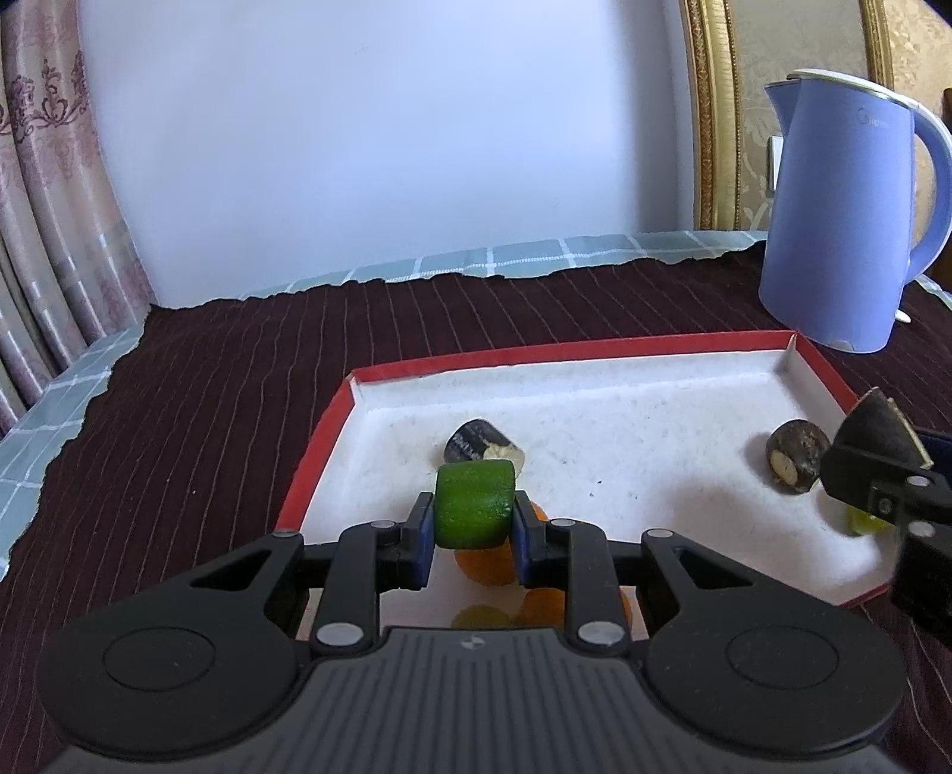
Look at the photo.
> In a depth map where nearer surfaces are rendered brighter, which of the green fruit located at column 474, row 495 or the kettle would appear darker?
The kettle.
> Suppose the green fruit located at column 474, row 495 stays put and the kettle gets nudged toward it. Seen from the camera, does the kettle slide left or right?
Left.
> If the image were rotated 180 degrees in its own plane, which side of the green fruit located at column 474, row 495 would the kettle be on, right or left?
Left.
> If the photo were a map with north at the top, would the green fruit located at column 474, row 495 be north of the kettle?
No.
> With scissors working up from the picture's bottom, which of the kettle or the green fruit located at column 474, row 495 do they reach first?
The green fruit.
